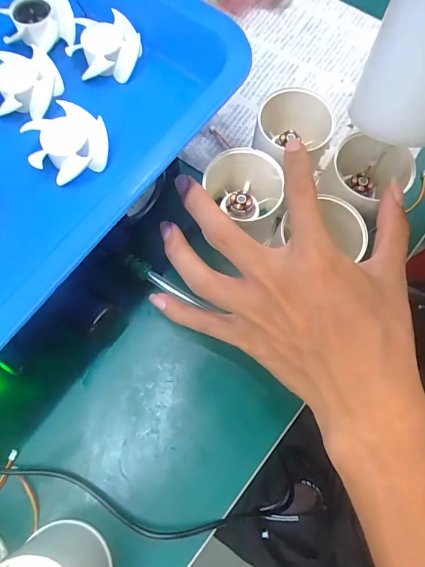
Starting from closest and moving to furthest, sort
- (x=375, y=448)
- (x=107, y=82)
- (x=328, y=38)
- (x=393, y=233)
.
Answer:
(x=375, y=448) < (x=393, y=233) < (x=107, y=82) < (x=328, y=38)

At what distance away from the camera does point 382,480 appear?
0.603ft

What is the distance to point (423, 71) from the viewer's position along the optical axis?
18.3 cm

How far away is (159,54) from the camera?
0.24 m

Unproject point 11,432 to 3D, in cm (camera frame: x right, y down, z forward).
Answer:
(-12.5, 9.3, 23.9)

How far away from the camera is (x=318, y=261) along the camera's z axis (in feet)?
0.64

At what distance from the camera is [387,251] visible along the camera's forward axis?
216 millimetres

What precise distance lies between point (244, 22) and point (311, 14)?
0.06m

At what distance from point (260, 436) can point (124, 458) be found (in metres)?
0.09

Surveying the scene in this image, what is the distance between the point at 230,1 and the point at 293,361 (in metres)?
0.32

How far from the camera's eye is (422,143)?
21.0cm

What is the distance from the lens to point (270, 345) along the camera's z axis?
215 millimetres

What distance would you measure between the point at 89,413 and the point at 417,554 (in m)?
0.19

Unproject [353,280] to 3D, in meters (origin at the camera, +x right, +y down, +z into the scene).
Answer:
(0.072, -0.002, 0.198)

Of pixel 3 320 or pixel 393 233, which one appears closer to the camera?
pixel 3 320

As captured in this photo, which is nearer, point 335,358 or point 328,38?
point 335,358

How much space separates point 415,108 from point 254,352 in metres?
0.15

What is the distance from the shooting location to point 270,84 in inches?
12.43

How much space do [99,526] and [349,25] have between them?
0.43m

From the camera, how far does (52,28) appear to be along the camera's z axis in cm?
23.1

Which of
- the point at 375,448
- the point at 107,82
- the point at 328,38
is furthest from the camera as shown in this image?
the point at 328,38

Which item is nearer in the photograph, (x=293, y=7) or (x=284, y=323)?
(x=284, y=323)

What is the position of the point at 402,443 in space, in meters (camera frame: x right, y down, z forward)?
(0.091, 0.076, 0.183)
